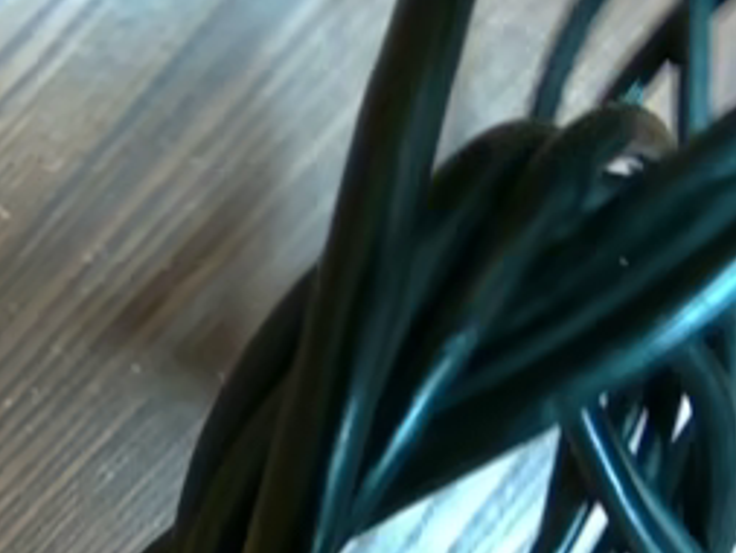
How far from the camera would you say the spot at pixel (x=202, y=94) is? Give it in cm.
approximately 18.8 centimetres
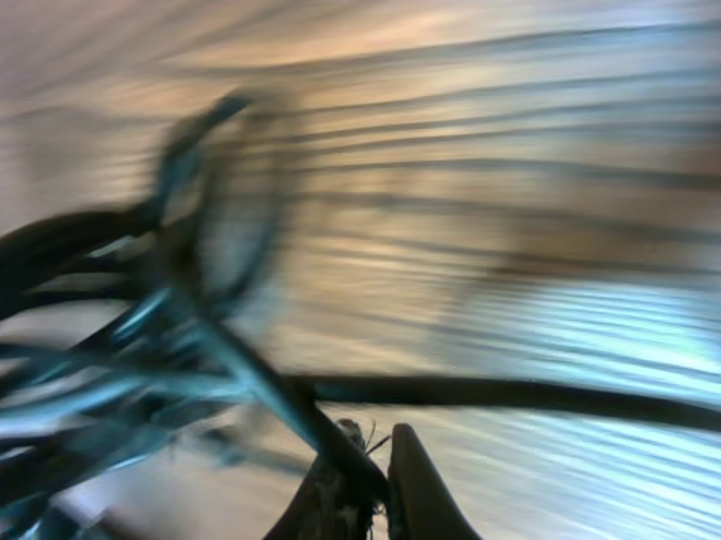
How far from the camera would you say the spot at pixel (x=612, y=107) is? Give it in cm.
approximately 7.7 centimetres
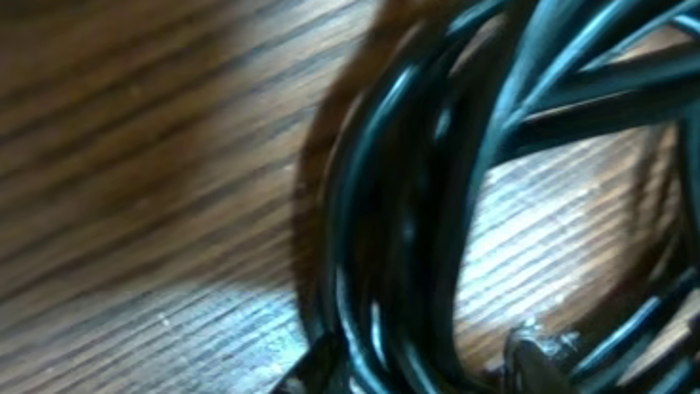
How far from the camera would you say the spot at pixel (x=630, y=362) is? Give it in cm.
approximately 14.0 centimetres
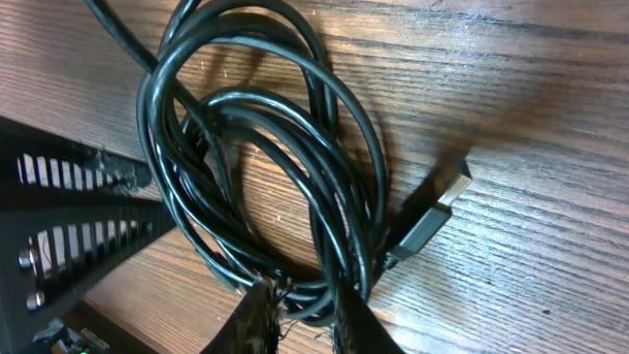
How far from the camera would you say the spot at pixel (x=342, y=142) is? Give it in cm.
approximately 12.6 centimetres
